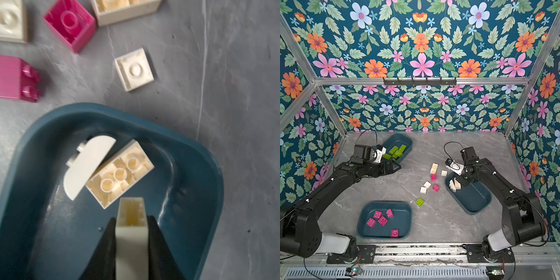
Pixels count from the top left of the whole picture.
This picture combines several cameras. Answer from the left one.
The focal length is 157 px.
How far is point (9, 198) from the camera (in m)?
0.104
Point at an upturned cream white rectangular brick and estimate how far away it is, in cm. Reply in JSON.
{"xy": [120, 173], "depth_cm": 15.6}
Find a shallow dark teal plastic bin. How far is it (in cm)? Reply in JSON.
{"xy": [31, 145], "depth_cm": 10.8}
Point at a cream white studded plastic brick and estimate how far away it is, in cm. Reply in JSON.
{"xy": [131, 234], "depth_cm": 7.1}
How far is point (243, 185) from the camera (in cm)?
21.5
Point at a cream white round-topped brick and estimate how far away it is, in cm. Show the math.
Position in the image: (90, 167)
Edges: (64, 190), (102, 135)
Size in pixels = √((102 − 64)² + (190 − 135)²) = 67 px
Physical size ≈ 5.6 cm
Depth = focal length × physical size / size in pixels = 157 × 5.6 / 67 = 13.1 cm
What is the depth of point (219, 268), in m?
0.222
